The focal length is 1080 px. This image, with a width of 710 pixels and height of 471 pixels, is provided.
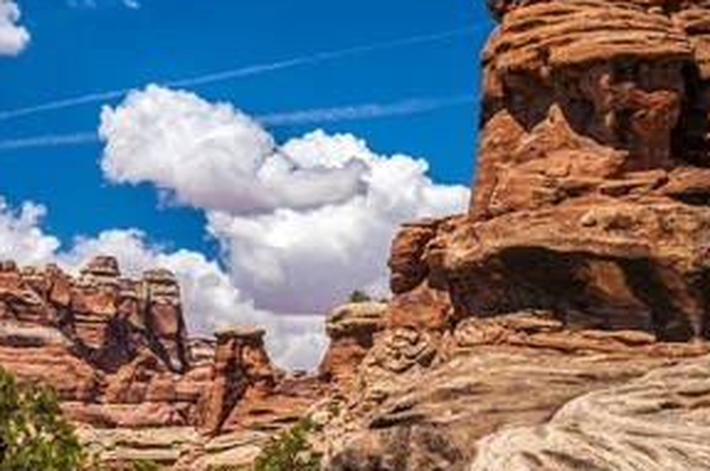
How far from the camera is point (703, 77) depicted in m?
42.3

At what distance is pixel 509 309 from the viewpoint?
3987cm

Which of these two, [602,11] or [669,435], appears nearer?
[669,435]

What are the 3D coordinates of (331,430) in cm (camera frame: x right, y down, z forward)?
(-137, 1150, 6297)

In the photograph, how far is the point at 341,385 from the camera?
7567cm

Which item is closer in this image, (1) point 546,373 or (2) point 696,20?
(1) point 546,373

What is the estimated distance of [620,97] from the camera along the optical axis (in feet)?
131

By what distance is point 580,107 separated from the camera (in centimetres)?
4130

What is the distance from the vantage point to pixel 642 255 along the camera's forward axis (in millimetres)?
38086

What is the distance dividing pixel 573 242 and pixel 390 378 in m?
24.5

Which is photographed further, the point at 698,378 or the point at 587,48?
the point at 587,48

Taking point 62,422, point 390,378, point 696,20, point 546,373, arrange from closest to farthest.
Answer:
point 62,422
point 546,373
point 696,20
point 390,378

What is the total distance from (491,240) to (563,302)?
3560 mm

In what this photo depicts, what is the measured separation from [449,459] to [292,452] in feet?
18.0

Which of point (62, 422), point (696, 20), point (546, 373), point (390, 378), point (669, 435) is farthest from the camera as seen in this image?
point (390, 378)

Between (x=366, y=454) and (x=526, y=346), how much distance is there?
7.01 m

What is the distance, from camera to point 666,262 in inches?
1490

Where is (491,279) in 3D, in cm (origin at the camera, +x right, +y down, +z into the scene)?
(513, 168, 4035)

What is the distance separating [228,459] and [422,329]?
20.2 metres

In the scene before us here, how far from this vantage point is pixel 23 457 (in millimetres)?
10964

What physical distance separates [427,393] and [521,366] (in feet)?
11.3

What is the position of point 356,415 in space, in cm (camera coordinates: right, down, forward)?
(8, 1020, 6045)

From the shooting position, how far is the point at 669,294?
37991mm
